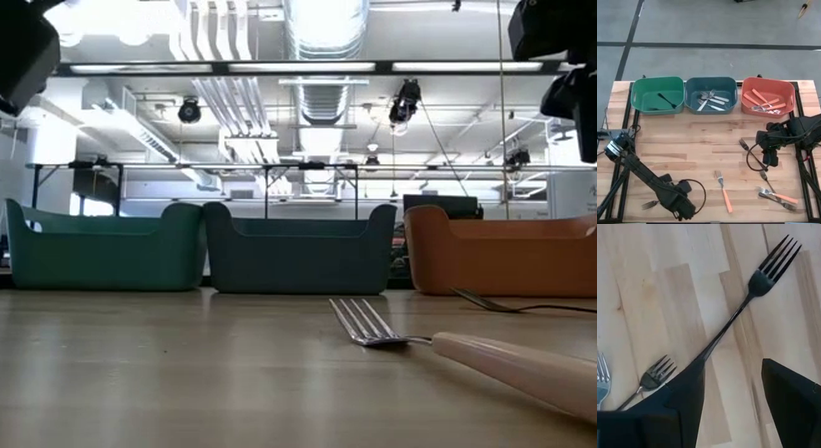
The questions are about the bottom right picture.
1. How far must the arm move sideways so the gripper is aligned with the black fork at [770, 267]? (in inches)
Should be 1.7 in right.
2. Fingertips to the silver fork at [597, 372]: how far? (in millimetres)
I'd put it at 213 mm.
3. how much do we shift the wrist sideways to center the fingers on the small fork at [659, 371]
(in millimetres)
About 82 mm left, I think.
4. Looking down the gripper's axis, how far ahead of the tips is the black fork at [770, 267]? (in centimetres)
Looks like 13.5 cm.
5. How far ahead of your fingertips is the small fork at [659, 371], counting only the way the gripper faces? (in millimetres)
About 114 mm, forward only.
